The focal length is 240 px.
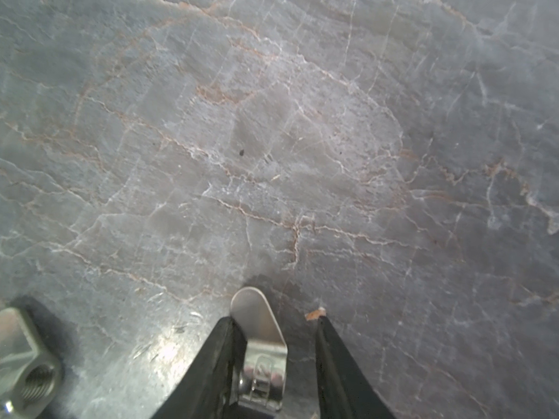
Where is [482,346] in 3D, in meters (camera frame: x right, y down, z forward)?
(0.084, 0.053, 0.101)

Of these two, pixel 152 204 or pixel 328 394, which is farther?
pixel 152 204

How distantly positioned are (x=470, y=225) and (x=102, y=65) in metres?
0.182

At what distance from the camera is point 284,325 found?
101mm

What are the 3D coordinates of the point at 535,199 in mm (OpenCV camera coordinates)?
(111, -4, 104)

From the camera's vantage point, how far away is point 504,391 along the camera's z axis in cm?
10.0

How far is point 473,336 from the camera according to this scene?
0.101 meters

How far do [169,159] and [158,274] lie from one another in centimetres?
4.8

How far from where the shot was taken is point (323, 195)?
0.342ft

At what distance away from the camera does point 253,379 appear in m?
0.086

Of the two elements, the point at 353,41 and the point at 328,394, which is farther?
the point at 353,41

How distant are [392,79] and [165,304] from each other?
5.45 inches

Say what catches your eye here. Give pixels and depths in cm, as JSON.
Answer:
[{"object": "silver wing nut", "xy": [257, 315], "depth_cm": 9.7}]

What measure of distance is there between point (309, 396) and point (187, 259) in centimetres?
7.4

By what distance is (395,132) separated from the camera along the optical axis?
0.347 ft

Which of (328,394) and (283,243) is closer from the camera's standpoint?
(328,394)

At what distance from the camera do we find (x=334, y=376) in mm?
69

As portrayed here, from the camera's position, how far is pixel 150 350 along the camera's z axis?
101 mm
